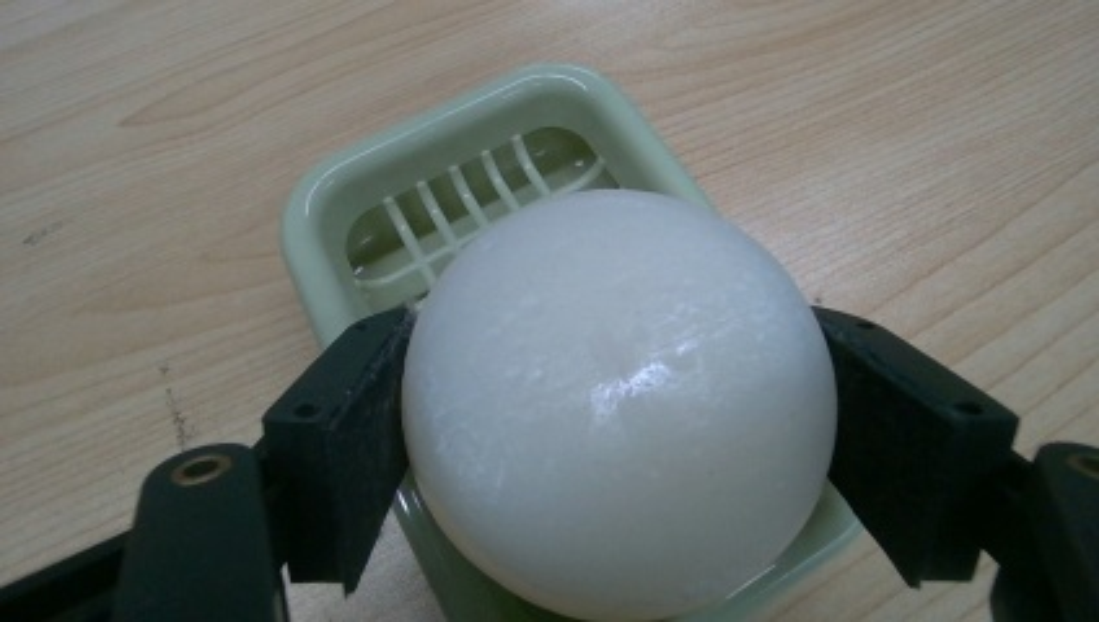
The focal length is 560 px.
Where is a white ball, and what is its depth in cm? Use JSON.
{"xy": [620, 384], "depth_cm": 6.9}
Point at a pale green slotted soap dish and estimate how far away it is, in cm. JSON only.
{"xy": [540, 136], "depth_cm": 14.0}
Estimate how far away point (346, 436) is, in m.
0.07
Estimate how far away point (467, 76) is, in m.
0.17
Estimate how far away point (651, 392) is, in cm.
6.8
